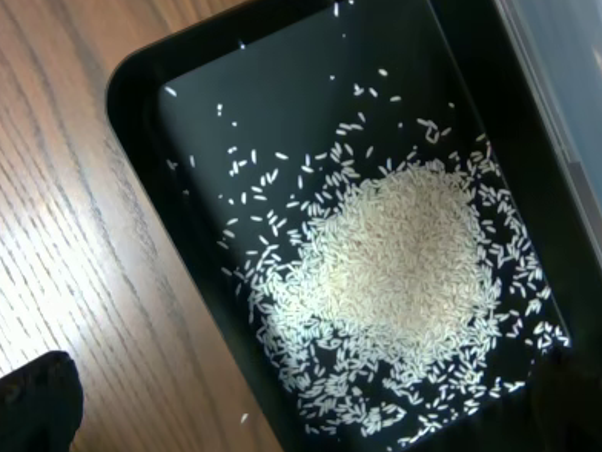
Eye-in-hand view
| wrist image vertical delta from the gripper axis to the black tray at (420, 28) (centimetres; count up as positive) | 4 |
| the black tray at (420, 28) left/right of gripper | right |
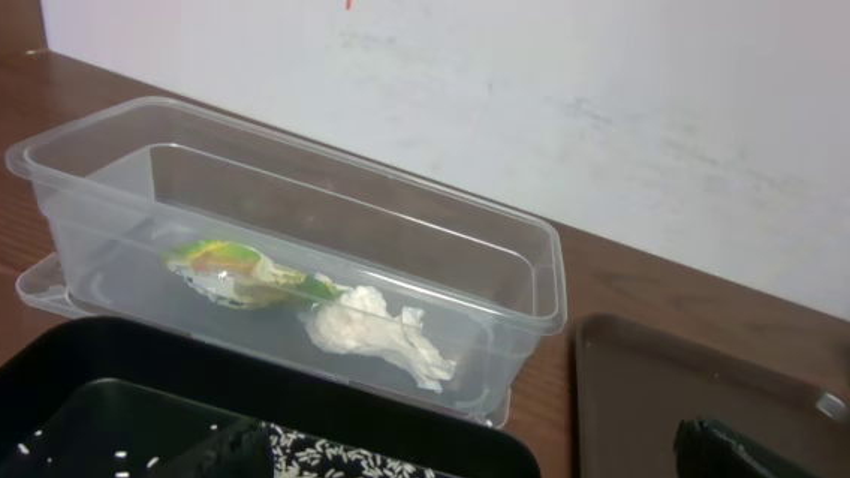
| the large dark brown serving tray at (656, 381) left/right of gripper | right |
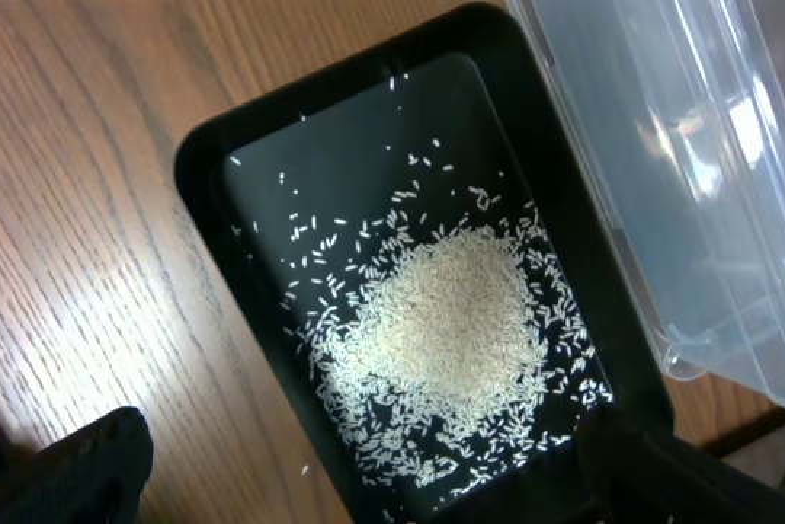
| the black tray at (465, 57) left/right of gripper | right |
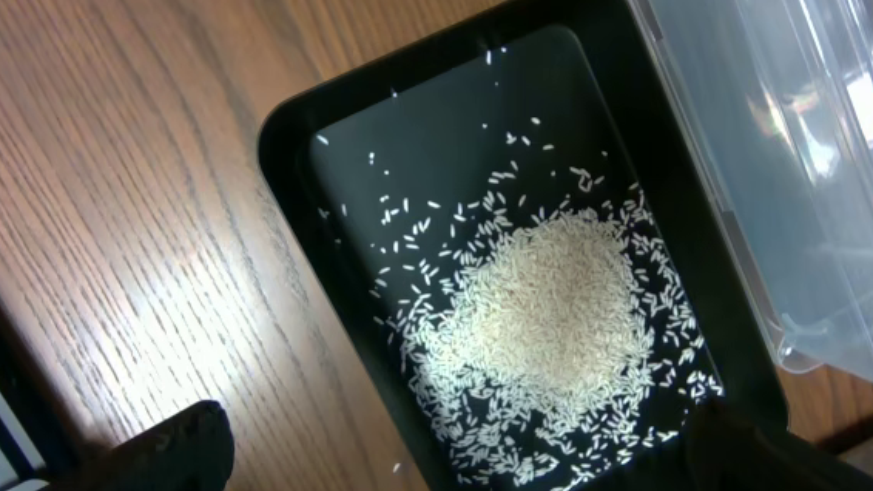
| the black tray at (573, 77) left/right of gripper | right |
